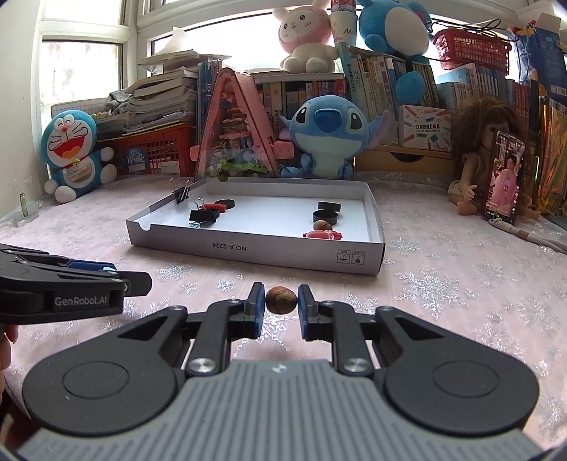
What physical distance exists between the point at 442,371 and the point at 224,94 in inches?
20.46

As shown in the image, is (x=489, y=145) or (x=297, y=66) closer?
(x=489, y=145)

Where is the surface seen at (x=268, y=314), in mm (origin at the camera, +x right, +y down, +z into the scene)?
(-10, 70, 203)

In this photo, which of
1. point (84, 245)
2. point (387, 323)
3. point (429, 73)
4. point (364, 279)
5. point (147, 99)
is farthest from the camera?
point (147, 99)

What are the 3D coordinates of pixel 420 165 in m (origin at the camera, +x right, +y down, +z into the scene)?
(0.306, -0.133, 0.514)

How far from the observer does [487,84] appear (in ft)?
1.378

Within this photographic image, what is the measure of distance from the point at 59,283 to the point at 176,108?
0.586 metres

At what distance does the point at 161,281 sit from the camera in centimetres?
24.2

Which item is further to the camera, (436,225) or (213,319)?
(436,225)

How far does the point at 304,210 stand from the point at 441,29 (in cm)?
60.6

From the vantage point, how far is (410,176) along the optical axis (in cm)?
51.4

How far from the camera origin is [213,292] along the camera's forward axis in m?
0.229

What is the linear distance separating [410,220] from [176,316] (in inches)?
14.45

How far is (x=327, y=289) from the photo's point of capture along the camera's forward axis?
0.759 ft

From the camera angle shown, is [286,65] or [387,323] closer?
[387,323]

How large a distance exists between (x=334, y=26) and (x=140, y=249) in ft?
2.139

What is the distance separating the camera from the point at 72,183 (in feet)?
1.775

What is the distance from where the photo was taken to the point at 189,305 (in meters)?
0.210

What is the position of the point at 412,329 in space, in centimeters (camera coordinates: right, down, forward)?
(4.3, 3.3, 7.3)

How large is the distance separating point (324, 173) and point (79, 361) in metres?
0.459

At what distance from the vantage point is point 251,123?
46.1 cm

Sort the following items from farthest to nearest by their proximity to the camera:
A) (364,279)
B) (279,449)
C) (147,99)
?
(147,99) → (364,279) → (279,449)

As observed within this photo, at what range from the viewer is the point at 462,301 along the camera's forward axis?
196 mm
